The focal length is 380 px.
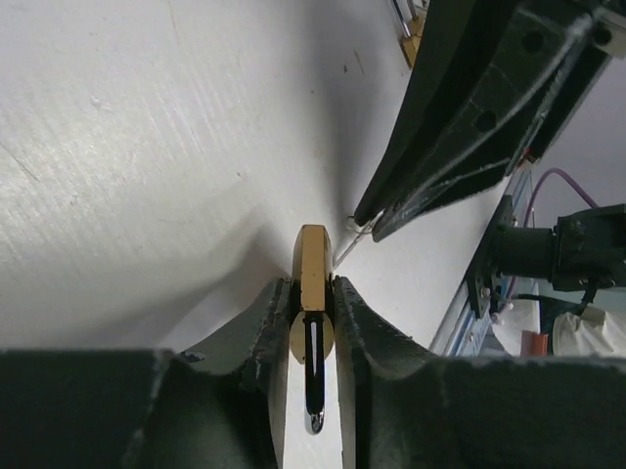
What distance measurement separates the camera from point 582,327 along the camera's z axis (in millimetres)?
1620

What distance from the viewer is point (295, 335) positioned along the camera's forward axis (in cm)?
13.6

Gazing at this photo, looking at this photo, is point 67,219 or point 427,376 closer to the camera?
point 427,376

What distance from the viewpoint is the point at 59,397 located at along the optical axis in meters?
0.032

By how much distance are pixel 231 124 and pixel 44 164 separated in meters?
0.068

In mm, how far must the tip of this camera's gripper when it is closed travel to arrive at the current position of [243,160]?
58

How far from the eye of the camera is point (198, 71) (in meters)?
0.137

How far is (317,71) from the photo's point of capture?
191 mm

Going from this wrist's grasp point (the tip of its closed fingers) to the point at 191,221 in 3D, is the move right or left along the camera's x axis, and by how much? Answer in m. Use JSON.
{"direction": "left", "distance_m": 0.044}

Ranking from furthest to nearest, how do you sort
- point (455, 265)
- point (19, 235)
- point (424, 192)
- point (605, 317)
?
point (605, 317), point (455, 265), point (424, 192), point (19, 235)

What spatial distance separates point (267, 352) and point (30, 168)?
0.079 m

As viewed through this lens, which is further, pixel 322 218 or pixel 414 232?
pixel 414 232

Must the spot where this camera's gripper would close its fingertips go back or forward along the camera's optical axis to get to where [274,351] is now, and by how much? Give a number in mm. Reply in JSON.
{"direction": "back", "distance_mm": 70}

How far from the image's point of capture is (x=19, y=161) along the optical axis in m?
0.097

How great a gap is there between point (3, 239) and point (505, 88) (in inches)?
6.69

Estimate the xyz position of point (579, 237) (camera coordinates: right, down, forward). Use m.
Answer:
(0.282, 0.000, 0.402)

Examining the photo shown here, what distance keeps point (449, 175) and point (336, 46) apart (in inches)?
3.59

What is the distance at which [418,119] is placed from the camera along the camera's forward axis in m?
0.177

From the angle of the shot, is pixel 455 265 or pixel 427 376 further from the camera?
pixel 455 265

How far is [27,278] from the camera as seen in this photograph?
0.099m

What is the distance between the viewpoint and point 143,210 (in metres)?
0.123

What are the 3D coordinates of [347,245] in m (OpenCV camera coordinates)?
(0.020, 0.004, 0.220)

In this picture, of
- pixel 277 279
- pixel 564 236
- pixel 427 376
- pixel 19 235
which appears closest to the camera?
pixel 427 376

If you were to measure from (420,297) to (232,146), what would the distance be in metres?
0.213

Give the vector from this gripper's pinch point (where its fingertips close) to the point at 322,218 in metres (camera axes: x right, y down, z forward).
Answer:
(0.004, -0.028, 0.050)

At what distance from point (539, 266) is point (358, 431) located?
0.451 m

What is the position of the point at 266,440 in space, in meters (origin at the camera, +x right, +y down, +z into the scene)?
(-0.008, 0.036, 0.067)
